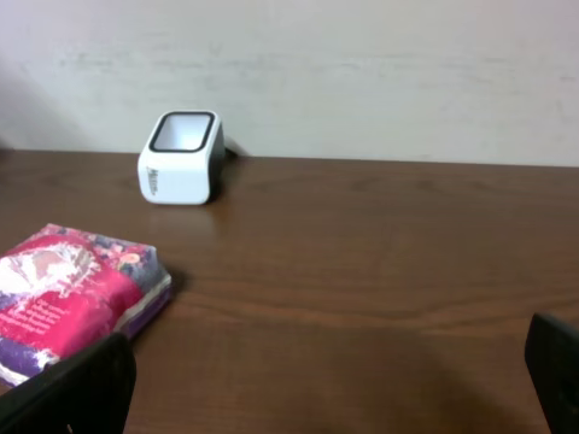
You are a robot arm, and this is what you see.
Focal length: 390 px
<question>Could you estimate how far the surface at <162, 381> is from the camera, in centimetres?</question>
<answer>It's about 28.5 centimetres away.</answer>
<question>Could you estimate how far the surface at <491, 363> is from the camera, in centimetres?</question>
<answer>It's about 27.8 centimetres away.</answer>
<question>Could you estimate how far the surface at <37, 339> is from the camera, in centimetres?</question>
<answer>It's about 25.9 centimetres away.</answer>
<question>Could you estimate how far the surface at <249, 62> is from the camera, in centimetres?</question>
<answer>It's about 56.0 centimetres away.</answer>
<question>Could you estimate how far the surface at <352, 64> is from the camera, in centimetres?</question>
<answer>It's about 53.6 centimetres away.</answer>
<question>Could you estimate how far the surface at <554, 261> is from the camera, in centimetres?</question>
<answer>It's about 37.4 centimetres away.</answer>
